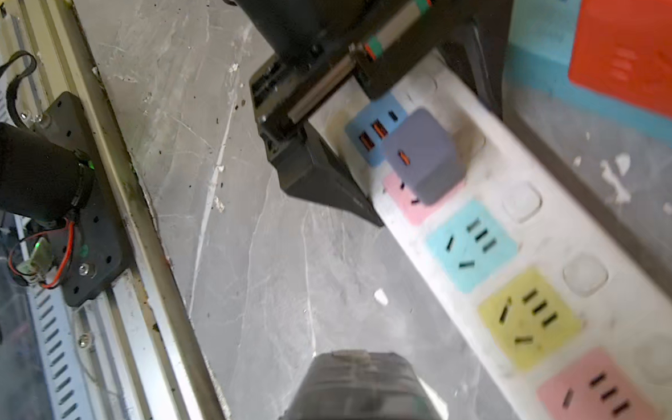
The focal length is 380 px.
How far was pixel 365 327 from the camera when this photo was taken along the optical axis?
23.0cm

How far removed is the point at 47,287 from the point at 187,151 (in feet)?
0.53

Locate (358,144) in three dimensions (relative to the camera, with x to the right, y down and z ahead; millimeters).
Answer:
(14, -35, 233)

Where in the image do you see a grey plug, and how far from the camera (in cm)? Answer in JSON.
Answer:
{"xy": [424, 158], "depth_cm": 17.7}

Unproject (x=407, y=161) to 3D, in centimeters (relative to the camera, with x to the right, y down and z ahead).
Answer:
(3.4, -2.0, 18.2)

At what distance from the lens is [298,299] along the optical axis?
25.4 cm

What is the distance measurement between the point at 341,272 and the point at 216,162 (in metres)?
0.14

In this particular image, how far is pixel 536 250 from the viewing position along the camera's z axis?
0.18 metres

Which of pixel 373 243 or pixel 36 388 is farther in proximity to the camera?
pixel 36 388

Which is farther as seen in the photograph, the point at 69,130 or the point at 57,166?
the point at 69,130

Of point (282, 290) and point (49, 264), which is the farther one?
point (49, 264)

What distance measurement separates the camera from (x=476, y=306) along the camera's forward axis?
18.1 cm

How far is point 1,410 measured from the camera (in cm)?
33.8

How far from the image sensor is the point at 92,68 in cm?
43.6

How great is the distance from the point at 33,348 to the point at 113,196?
144 mm

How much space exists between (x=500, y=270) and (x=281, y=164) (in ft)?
0.38

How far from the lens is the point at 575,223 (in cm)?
17.4

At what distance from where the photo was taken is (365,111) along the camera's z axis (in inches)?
9.33
